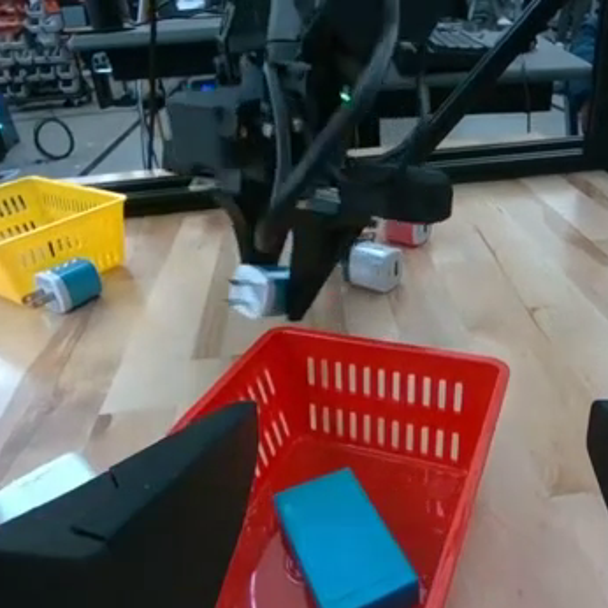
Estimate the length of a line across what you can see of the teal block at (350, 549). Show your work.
Physical span ≈ 3.4 cm
Endpoints: (303, 571), (390, 532)
Apparent span = √((390 − 303)² + (571 − 532)²) = 95 px
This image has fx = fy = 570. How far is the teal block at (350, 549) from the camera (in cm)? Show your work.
Distance from the camera = focal length × physical span ÷ apparent span = 570 × 3.4 ÷ 95 = 20.4 cm
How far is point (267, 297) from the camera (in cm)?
34.1
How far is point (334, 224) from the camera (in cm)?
31.2
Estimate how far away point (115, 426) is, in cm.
30.4
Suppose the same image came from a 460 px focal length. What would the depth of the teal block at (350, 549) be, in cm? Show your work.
Distance from the camera = focal length × physical span ÷ apparent span = 460 × 3.4 ÷ 95 = 16.5 cm
